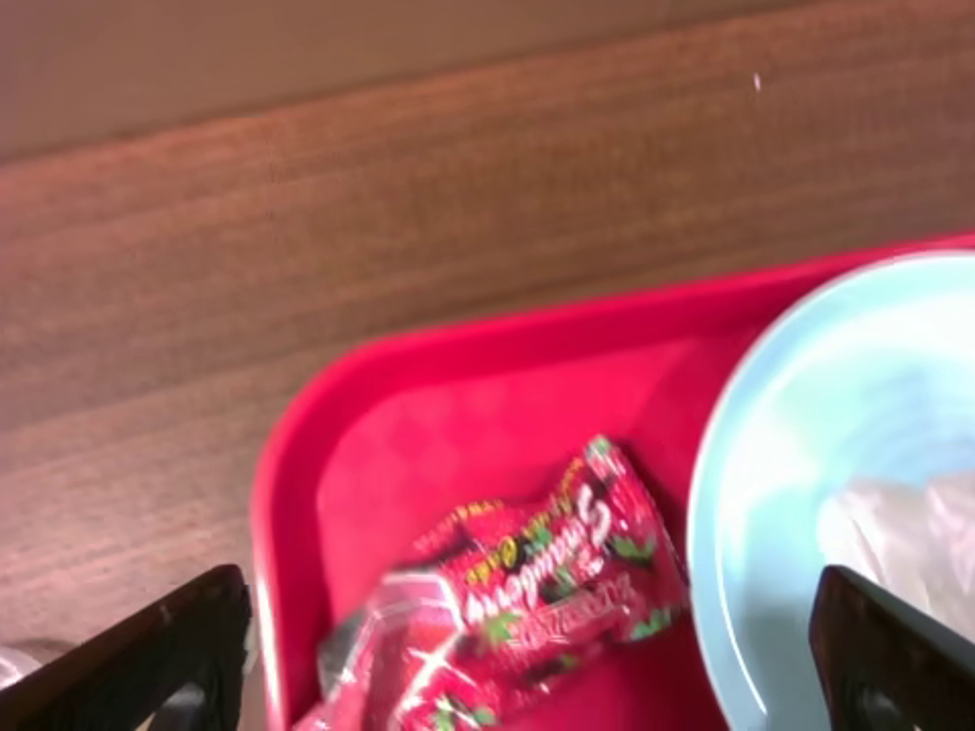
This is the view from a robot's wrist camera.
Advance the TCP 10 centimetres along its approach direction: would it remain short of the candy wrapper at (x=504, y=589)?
Nope
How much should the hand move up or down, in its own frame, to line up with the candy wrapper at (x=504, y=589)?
6.2 centimetres down
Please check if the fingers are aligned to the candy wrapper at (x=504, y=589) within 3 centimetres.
Nope
